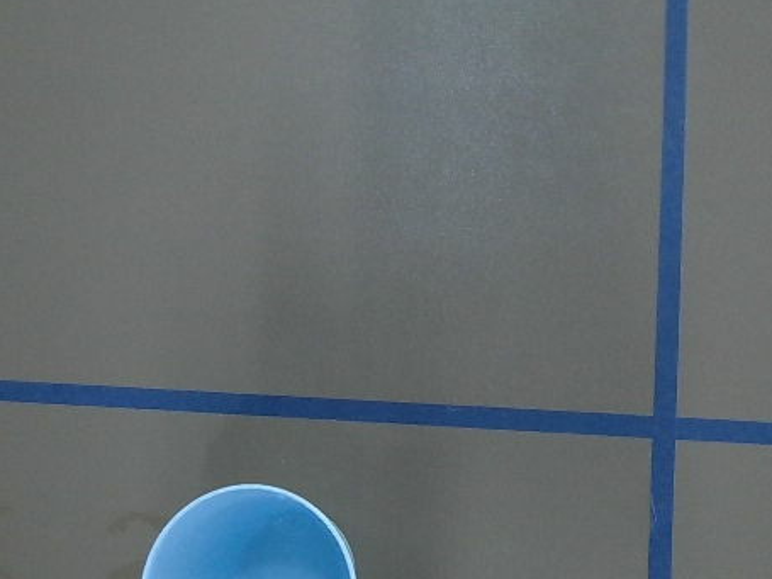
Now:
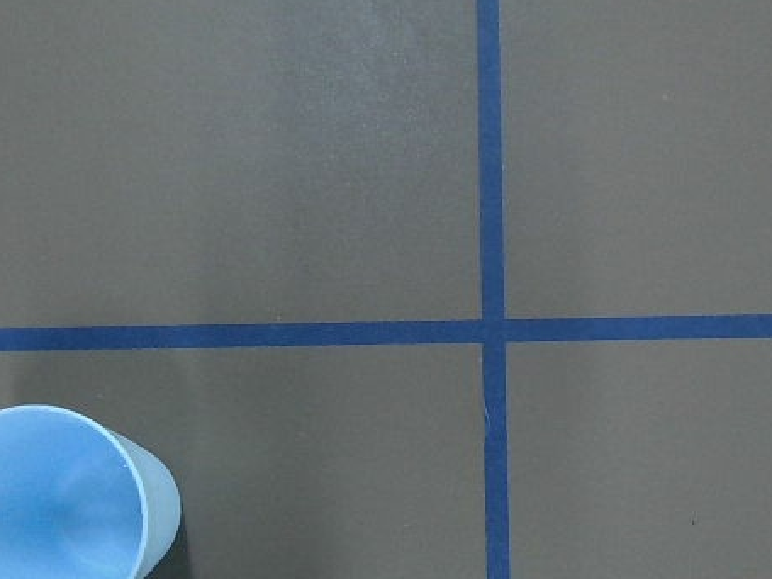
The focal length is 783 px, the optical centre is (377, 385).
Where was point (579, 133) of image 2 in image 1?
[761, 238]
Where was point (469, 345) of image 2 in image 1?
[640, 440]
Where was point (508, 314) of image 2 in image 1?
[680, 412]
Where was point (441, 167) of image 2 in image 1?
[622, 264]
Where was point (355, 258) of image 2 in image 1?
[532, 348]
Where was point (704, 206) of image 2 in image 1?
out of view
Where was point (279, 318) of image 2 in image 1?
[455, 400]
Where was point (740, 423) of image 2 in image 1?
out of view
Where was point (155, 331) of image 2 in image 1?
[338, 405]
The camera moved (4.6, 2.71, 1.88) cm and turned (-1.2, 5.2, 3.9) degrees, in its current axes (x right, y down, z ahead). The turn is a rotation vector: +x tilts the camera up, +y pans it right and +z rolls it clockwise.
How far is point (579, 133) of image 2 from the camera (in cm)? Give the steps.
In image 1: (761, 238)
Lens distortion: small
Corrected for the turn = (761, 238) rotated by (1.2, -5.2, -3.9) degrees = (667, 204)
Disparity in x = 667 - 579 = 88 px
Pixels from centre = 667 - 377 = 290 px
Depth = (focal length * move right - pixels from centre * move ahead) / disparity = (783 * 4.6 - 290 * 1.88) / 88 = (3601.8 - 545.2) / 88 = 3056.6 / 88 = 34.7 cm
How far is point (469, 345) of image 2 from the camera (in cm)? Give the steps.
In image 1: (640, 440)
Lens distortion: small
Corrected for the turn = (640, 440) rotated by (1.2, -5.2, -3.9) degrees = (565, 407)
Disparity in x = 565 - 469 = 96 px
Pixels from centre = 565 - 377 = 188 px
Depth = (focal length * move right - pixels from centre * move ahead) / disparity = (783 * 4.6 - 188 * 1.88) / 96 = (3601.8 - 353.44) / 96 = 3248.36 / 96 = 33.8 cm
